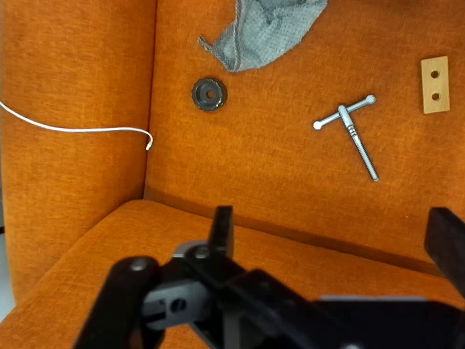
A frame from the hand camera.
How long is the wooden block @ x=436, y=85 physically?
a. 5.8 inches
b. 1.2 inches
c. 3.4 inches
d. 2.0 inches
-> c
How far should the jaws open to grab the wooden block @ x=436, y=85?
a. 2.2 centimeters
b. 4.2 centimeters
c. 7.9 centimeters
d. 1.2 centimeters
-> b
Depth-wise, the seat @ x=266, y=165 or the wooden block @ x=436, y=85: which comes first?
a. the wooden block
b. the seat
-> a
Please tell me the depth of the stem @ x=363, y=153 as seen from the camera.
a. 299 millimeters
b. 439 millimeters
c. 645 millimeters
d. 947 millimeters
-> c
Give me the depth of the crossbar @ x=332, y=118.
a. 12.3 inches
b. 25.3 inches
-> b
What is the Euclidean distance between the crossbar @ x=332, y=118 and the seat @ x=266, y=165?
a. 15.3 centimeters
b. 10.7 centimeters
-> a
